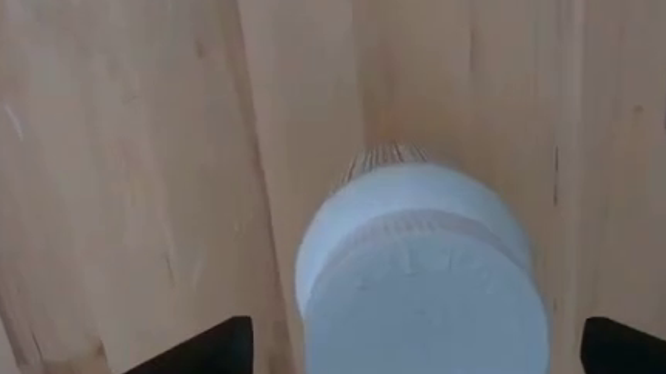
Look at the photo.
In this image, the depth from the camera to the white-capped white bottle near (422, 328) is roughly 10 cm.
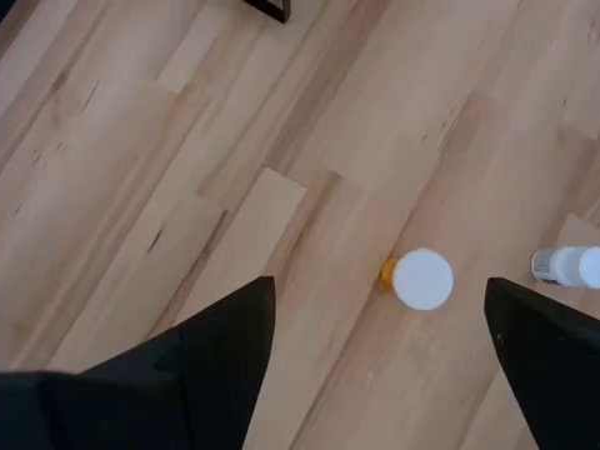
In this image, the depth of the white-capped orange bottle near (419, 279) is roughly 30 cm.
